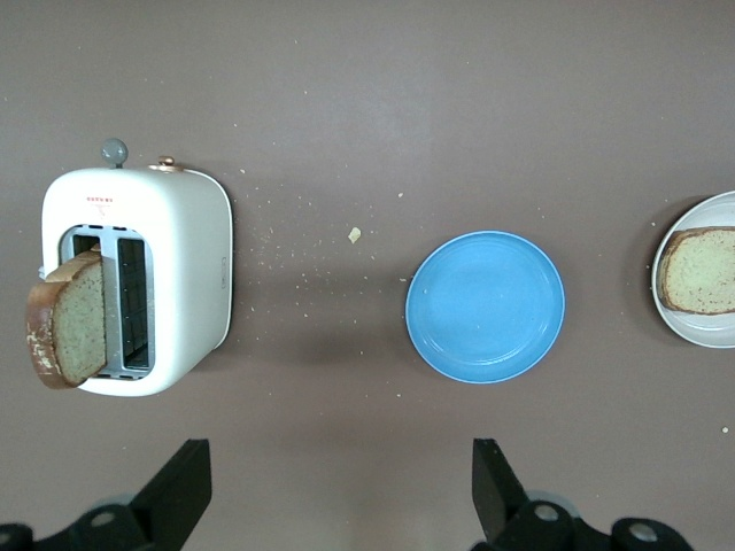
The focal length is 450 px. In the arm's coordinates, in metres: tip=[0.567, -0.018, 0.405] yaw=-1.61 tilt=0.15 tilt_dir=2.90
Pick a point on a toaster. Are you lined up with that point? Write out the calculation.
Toaster: at (184, 264)
Spot straight below the gripper: (373, 253)
Error right in the picture ≈ -0.177 m
Error up in the picture ≈ 0.018 m, ignoring height (the point only appears below the landing spot because of the viewpoint)
Picture right, in the arm's axes = (cos(yaw), sin(yaw)) = (cos(-1.61), sin(-1.61)) = (-0.039, -0.999)
Picture up, in the arm's axes = (-sin(yaw), cos(yaw)) = (0.999, -0.039)
Move = error right × picture right + error up × picture up = -0.177 × (-0.039, -0.999) + 0.018 × (0.999, -0.039) = (0.025, 0.176) m
New position = tip + move = (0.567, -0.018) + (0.025, 0.176) = (0.592, 0.158) m
Distance to move = √(0.025² + 0.176²) = 0.178 m
Lined up (within 0.02 m)? 0.178 ≥ 0.02, so no
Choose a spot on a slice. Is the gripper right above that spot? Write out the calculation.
Slice: at (71, 321)
Spot straight below the gripper: (373, 253)
Error right in the picture ≈ -0.250 m
Error up in the picture ≈ -0.018 m
Picture right, in the arm's axes = (cos(yaw), sin(yaw)) = (cos(-1.61), sin(-1.61)) = (-0.039, -0.999)
Picture up, in the arm's axes = (-sin(yaw), cos(yaw)) = (0.999, -0.039)
Move = error right × picture right + error up × picture up = -0.250 × (-0.039, -0.999) + (-0.018) × (0.999, -0.039) = (-0.008, 0.250) m
New position = tip + move = (0.567, -0.018) + (-0.008, 0.250) = (0.559, 0.232) m
Distance to move = √((-0.008)² + 0.250²) = 0.250 m
Lined up (within 0.02 m)? 0.250 ≥ 0.02, so no
